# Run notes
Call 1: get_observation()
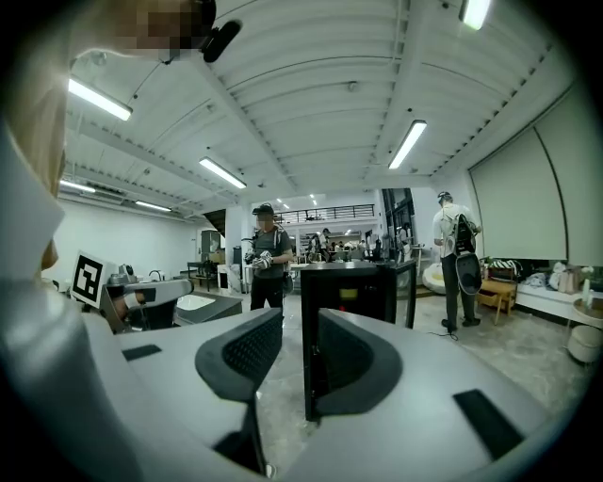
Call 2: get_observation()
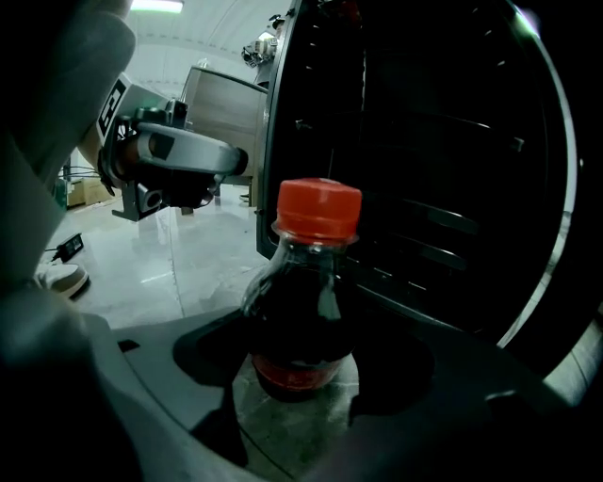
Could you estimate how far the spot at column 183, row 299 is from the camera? 0.161 meters.
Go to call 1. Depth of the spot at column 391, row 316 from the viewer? 0.492 meters.
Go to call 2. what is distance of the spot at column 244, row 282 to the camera 0.221 meters.
